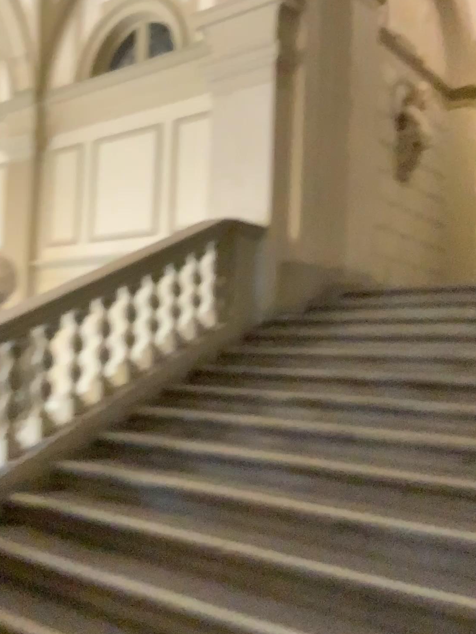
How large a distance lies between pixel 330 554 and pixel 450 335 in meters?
2.40

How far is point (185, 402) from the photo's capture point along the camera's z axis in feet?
15.7

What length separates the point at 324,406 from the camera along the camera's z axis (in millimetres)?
4283

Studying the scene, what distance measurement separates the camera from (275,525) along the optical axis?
10.4 feet

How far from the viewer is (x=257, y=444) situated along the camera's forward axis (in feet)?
12.8

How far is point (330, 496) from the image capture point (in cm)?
330

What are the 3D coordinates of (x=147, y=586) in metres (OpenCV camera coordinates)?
(-0.37, 1.10, 2.86)

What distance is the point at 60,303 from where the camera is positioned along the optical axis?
4446mm

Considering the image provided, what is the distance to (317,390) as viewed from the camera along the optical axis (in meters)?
4.43

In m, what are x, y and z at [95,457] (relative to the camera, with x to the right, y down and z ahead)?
(-0.85, 0.84, 4.17)

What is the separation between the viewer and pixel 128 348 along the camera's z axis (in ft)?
16.2

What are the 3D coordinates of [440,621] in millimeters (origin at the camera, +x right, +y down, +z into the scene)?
(699, 1055, 2442)

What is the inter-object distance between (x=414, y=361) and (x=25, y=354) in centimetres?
245

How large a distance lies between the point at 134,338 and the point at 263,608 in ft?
8.83

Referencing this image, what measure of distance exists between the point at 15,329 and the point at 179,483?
143 cm

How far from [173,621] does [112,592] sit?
356 mm

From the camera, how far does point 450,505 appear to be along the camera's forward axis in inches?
118
